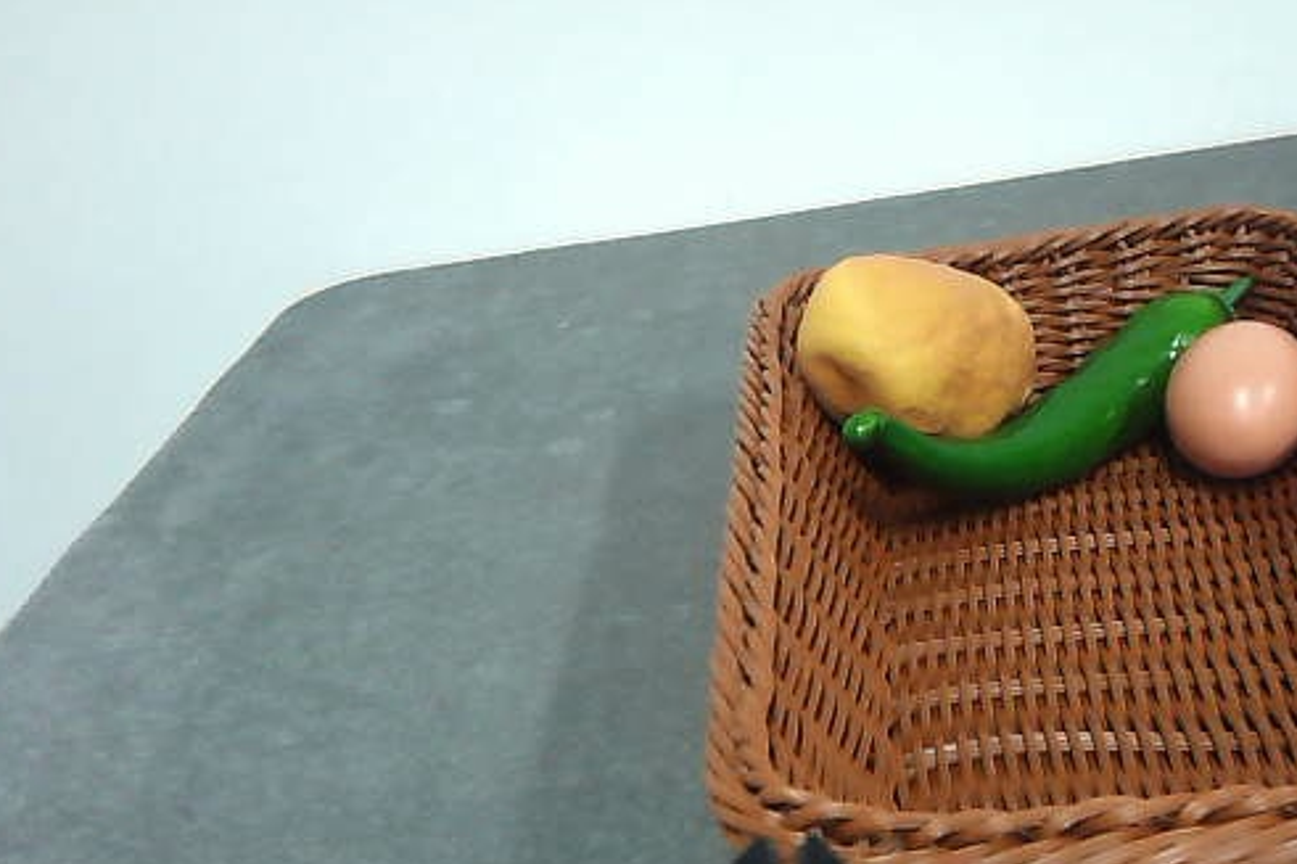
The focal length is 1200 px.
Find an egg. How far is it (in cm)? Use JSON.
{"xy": [1237, 395], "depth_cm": 35.3}
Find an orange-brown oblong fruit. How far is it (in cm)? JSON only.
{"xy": [912, 342], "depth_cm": 35.2}
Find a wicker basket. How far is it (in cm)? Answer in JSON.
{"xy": [796, 720], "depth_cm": 25.0}
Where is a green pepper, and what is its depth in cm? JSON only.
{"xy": [1044, 426], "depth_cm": 37.4}
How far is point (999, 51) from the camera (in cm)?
67.3
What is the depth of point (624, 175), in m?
0.70
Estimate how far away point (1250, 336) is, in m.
0.36
